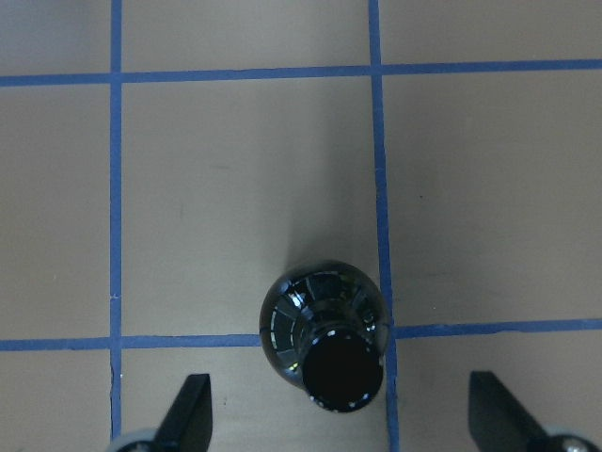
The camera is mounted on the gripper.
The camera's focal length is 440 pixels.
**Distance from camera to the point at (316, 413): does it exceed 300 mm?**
yes

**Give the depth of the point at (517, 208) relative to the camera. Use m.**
It's 0.398 m away.

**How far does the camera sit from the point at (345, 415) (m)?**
It's 0.383 m away.

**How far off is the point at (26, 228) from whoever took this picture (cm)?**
39.1 cm.

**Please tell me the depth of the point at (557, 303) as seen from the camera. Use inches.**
Depth: 15.5 in.

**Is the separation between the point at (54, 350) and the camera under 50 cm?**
yes

